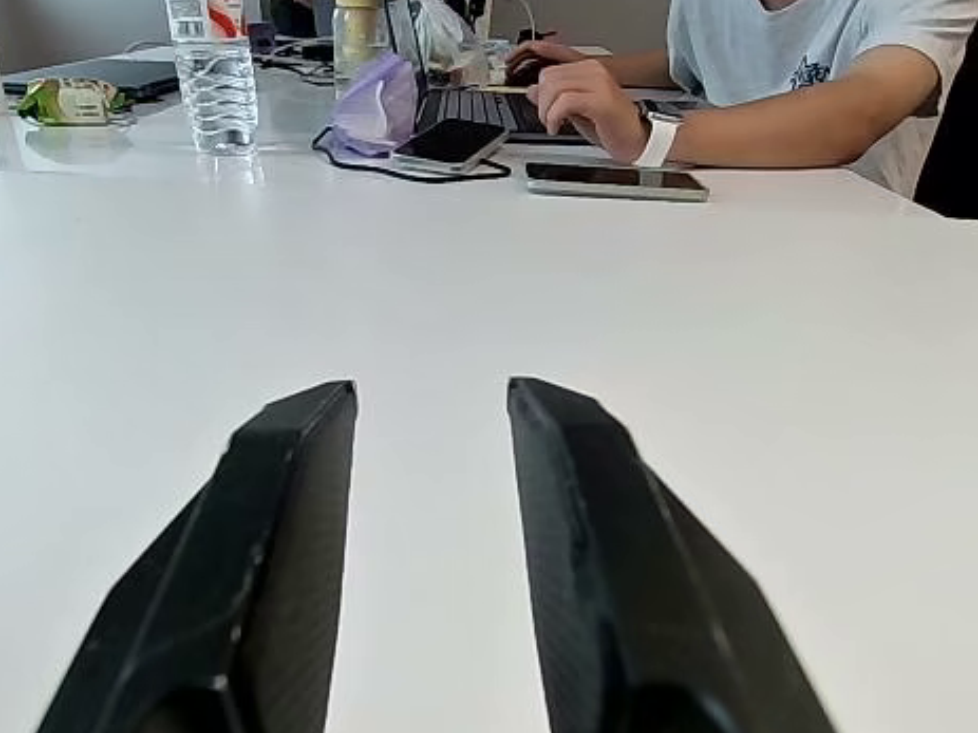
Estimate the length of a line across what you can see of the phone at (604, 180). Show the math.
True span ≈ 15.2 cm
Edge pixels: (526, 176), (701, 186)
Span in pixels = √((701 − 526)² + (186 − 176)²) = 175 px
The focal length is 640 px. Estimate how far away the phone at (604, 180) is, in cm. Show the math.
Distance from the camera = focal length × true span / span in pixels = 640 × 15.2 / 175 = 55.6 cm
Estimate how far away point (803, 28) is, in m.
0.830
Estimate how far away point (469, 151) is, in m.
0.633
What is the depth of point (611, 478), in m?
0.068
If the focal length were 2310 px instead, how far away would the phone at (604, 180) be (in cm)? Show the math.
Distance from the camera = focal length × true span / span in pixels = 2310 × 15.2 / 175 = 200.6 cm
